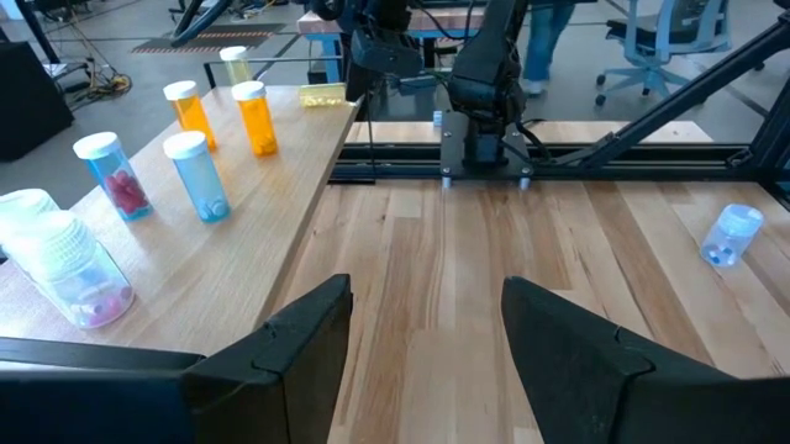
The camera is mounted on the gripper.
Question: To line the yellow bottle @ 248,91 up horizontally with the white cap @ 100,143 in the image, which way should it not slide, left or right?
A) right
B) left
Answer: A

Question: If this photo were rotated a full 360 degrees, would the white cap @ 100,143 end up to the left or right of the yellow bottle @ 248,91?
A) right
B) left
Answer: B

